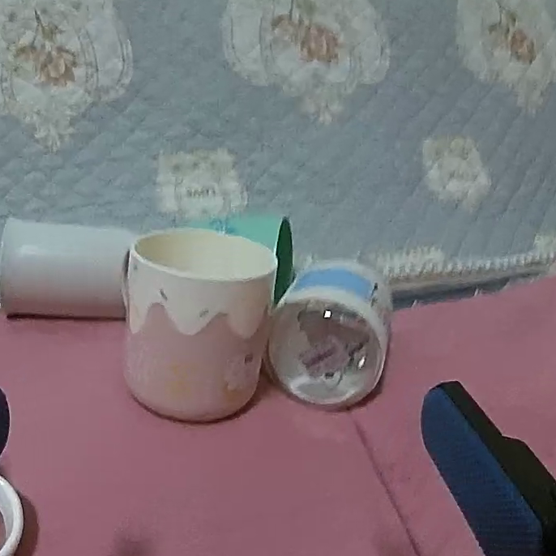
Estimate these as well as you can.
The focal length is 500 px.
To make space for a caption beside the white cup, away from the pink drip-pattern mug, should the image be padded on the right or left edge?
Left
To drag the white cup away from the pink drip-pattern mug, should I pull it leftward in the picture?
Yes
